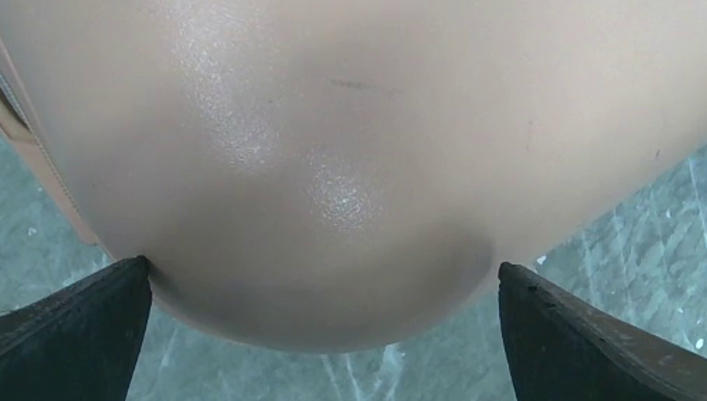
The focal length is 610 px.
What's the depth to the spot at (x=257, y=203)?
~134 mm
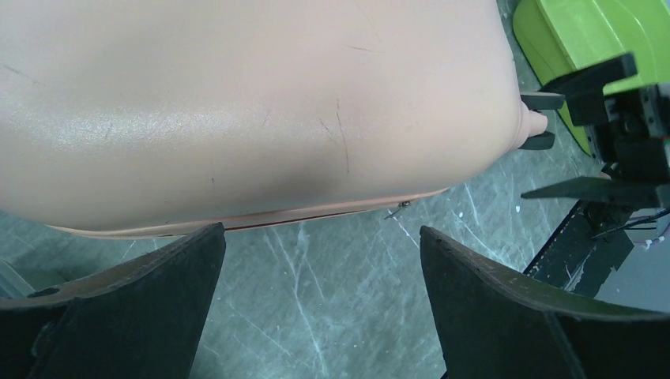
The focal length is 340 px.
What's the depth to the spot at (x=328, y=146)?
~210 mm
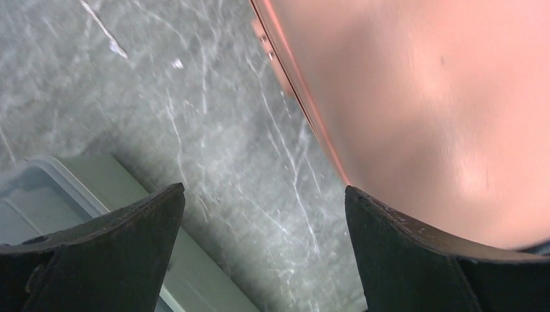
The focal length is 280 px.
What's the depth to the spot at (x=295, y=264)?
~400 mm
